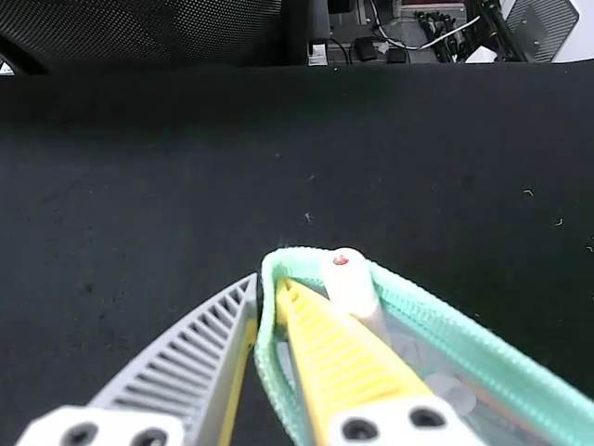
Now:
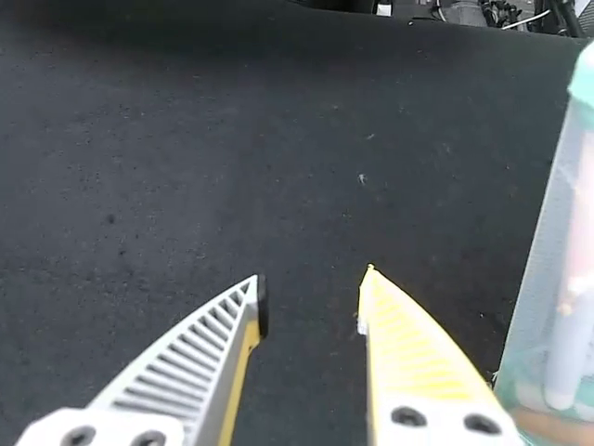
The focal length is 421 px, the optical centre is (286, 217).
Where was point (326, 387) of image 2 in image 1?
hidden
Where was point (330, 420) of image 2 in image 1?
hidden
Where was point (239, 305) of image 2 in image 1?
on the gripper
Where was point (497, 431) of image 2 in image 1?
on the gripper
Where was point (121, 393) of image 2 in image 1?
on the gripper
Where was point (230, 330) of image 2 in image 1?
on the gripper
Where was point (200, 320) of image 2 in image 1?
on the gripper
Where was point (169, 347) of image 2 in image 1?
on the gripper
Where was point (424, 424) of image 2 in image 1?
on the gripper
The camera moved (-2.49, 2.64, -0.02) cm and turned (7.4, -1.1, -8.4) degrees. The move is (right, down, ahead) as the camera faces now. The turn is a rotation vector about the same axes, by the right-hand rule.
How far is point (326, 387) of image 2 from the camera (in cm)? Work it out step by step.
In image 1: hidden, so can't triangulate
Estimated depth ≈ 24.8 cm
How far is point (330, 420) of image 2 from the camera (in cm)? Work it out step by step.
In image 1: hidden, so can't triangulate
Estimated depth ≈ 24.0 cm
